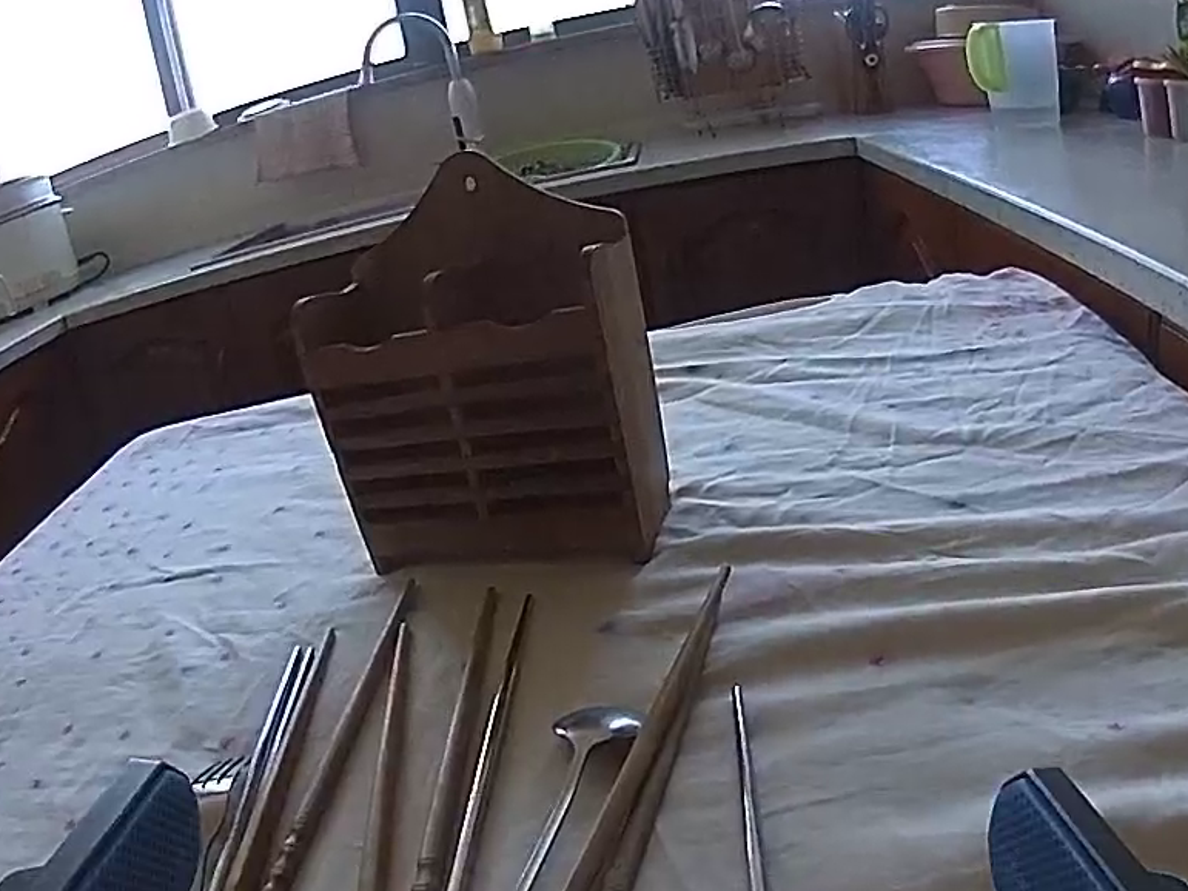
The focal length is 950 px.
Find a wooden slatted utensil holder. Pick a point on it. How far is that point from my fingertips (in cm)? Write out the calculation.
Where the fingertips would meet: at (598, 757), depth ≈ 12.9 cm
Wooden slatted utensil holder: at (479, 378), depth ≈ 40.0 cm
Forward = object depth − fingertip depth = 40.0 − 12.9 = 27.1 cm
Right of the fingertips ≈ -4.8 cm
Down from the fingertips ≈ -8.6 cm
Distance = √(forward² + right² + down²) = √(27.1² + (-4.8)² + (-8.6)²) = 28.8 cm
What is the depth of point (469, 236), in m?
0.438
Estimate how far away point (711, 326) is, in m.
0.701
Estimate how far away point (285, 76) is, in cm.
204.8
